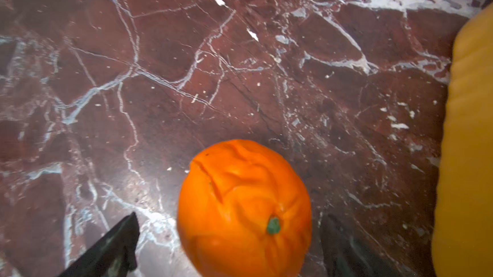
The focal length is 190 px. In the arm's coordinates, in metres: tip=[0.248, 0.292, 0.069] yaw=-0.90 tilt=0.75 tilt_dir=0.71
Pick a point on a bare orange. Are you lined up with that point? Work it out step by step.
Bare orange: at (244, 213)
Spot straight below the gripper: (228, 225)
Offset right in the picture ≈ 0.007 m
Offset up in the picture ≈ 0.007 m
Picture right, in the arm's axes = (cos(yaw), sin(yaw)) = (cos(-0.90), sin(-0.90)) = (0.622, -0.783)
Picture up, in the arm's axes = (-sin(yaw), cos(yaw)) = (0.783, 0.622)
Move = offset right × picture right + offset up × picture up = 0.007 × (0.622, -0.783) + 0.007 × (0.783, 0.622) = (0.010, -0.001) m
Goal = tip + move = (0.248, 0.292) + (0.010, -0.001) = (0.258, 0.291) m
Distance to move = √(0.010² + (-0.001)²) = 0.010 m
Lined up (within 0.02 m)? 0.010 < 0.02, so yes
